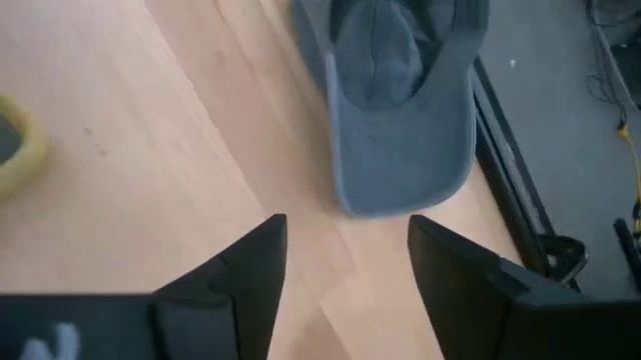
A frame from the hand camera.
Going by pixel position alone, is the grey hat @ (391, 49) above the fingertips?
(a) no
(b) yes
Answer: b
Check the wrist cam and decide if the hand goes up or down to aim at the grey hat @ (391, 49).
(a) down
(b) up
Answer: b
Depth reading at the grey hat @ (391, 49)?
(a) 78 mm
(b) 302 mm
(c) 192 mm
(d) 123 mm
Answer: b
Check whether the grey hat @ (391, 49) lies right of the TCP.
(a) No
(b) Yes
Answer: b
